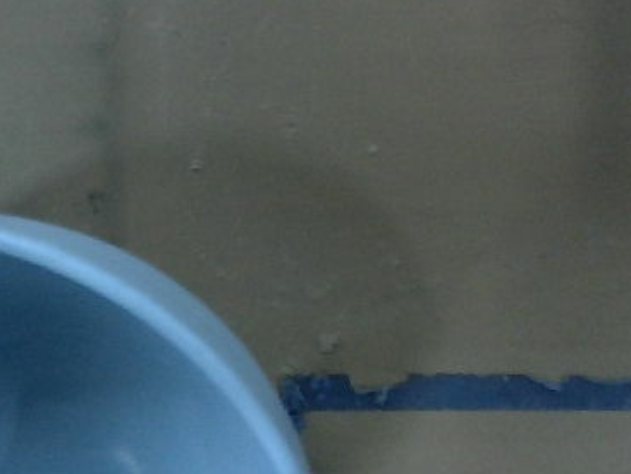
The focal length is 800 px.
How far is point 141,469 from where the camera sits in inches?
7.58

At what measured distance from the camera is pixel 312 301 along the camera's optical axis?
0.21 meters

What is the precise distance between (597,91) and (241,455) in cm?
12.9

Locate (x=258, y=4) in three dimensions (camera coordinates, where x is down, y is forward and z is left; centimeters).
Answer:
(-5.9, 20.3, 1.5)

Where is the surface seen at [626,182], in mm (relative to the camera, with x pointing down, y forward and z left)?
(-14, 215, -82)

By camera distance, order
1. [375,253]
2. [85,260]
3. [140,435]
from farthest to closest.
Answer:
[375,253] > [140,435] > [85,260]

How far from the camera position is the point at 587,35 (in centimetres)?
21.0

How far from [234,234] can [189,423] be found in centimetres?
5.1

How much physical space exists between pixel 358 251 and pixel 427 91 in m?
0.04

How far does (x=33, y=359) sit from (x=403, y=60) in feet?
0.39

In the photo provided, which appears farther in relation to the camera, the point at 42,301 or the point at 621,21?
the point at 621,21

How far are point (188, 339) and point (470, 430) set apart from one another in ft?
0.31

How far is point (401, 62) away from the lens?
0.21 m

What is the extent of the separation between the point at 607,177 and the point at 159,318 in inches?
4.92

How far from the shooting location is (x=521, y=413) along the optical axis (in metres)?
0.22

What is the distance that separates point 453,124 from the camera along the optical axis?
21.0cm

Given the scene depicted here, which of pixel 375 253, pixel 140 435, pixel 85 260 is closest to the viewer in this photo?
pixel 85 260

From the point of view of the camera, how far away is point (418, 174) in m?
0.21

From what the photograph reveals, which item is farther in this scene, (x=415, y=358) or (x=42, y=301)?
(x=415, y=358)

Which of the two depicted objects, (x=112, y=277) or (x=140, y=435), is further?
(x=140, y=435)

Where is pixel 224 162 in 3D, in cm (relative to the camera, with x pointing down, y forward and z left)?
(-1.9, 20.7, 2.4)

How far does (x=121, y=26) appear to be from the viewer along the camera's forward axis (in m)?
0.20

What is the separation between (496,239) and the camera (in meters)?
0.21
